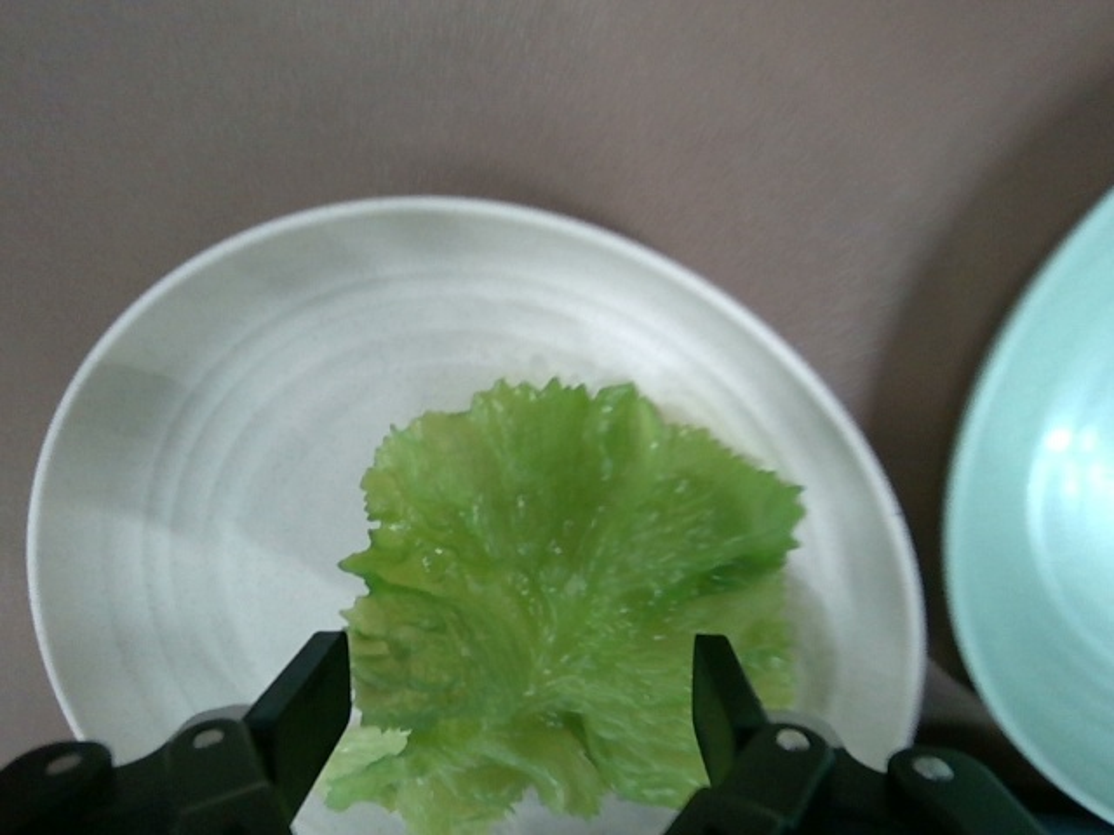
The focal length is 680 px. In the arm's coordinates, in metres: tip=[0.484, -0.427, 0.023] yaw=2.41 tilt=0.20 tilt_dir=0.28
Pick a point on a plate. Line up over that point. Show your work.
Plate: at (190, 437)
Where the gripper would land: (520, 679)
Error right in the image ≈ -0.088 m
Error up in the image ≈ 0.056 m
Image right, in the arm's axes = (cos(yaw), sin(yaw)) = (cos(2.41), sin(2.41)) = (-0.744, 0.668)
Image up, in the arm's axes = (-sin(yaw), cos(yaw)) = (-0.668, -0.744)
Move = error right · image right + error up · image up = -0.088 · (-0.744, 0.668) + 0.056 · (-0.668, -0.744) = (0.028, -0.100) m
Target = tip + move = (0.484, -0.427) + (0.028, -0.100) = (0.512, -0.527) m
Length of the move = √(0.028² + (-0.100)²) = 0.104 m
Already lined up (within 0.02 m)? 0.104 ≥ 0.02, so no
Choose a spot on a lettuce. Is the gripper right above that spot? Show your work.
Lettuce: at (566, 601)
Where the gripper would land: (520, 679)
Error right in the image ≈ 0.012 m
Error up in the image ≈ 0.023 m
Image right, in the arm's axes = (cos(yaw), sin(yaw)) = (cos(2.41), sin(2.41)) = (-0.744, 0.668)
Image up, in the arm's axes = (-sin(yaw), cos(yaw)) = (-0.668, -0.744)
Move = error right · image right + error up · image up = 0.012 · (-0.744, 0.668) + 0.023 · (-0.668, -0.744) = (-0.024, -0.009) m
Target = tip + move = (0.484, -0.427) + (-0.024, -0.009) = (0.460, -0.436) m
Length of the move = √((-0.024)² + (-0.009)²) = 0.026 m
Lined up (within 0.02 m)? 0.026 ≥ 0.02, so no
